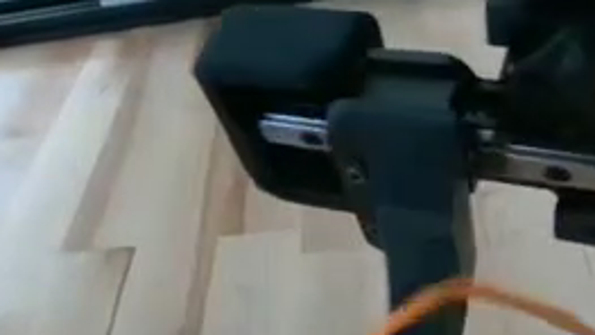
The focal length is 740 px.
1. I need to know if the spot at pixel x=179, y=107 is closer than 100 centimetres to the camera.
Yep
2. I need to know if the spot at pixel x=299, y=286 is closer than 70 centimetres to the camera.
Yep
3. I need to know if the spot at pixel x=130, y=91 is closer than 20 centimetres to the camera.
Nope
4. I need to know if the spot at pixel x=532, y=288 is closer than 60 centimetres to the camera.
Yep
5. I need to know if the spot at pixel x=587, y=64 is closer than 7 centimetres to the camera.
Nope
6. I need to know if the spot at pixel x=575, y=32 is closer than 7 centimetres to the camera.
Nope
